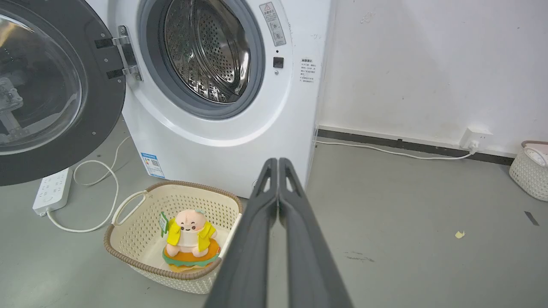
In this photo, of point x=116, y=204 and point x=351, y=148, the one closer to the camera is point x=116, y=204.
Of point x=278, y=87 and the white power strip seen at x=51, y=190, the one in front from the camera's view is point x=278, y=87.
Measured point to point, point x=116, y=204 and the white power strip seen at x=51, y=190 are 28.0 cm apart.
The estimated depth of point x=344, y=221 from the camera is 70.4 cm.
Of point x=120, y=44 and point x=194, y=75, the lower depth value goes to point x=120, y=44.
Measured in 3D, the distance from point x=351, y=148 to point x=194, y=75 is 78.3 cm.
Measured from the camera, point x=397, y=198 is 78.5 cm away.
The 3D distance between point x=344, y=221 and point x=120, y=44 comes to 83.2 cm.
